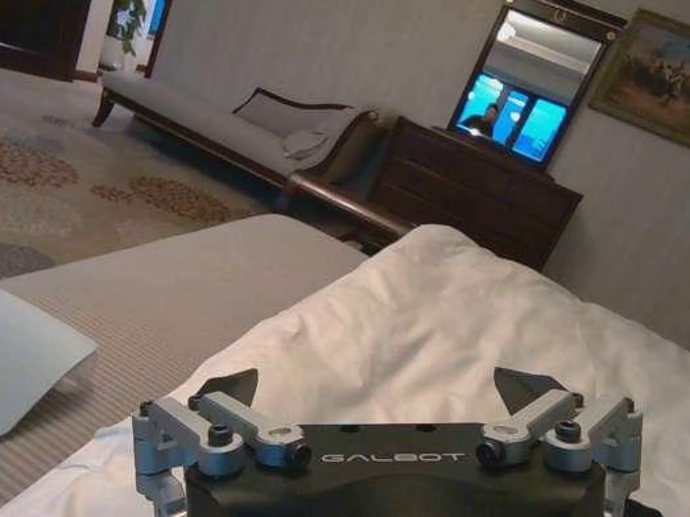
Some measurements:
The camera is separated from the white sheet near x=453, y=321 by 93 cm.
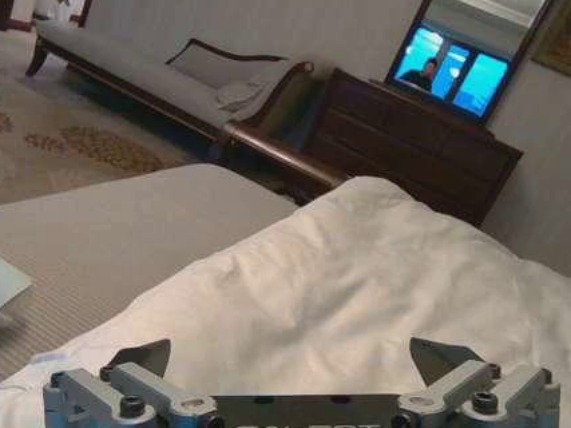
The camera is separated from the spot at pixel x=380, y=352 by 66 cm.
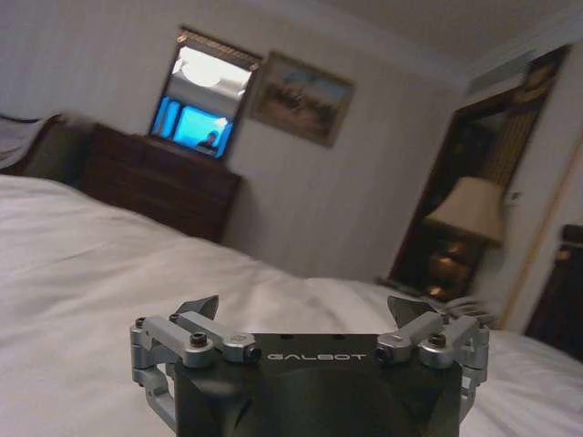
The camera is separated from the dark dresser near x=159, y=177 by 266 cm.
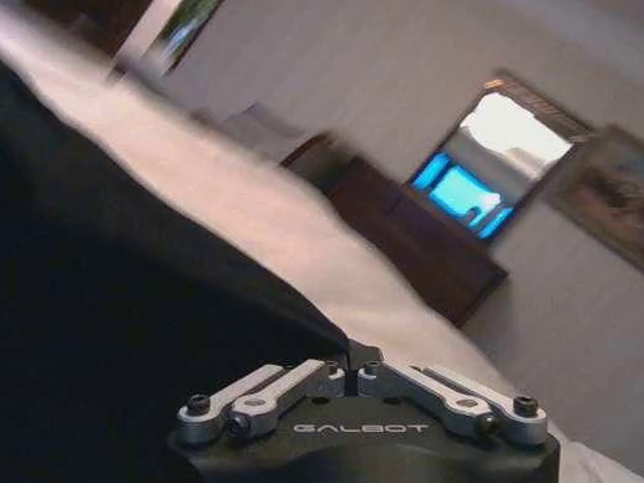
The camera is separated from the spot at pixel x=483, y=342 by 309 cm.
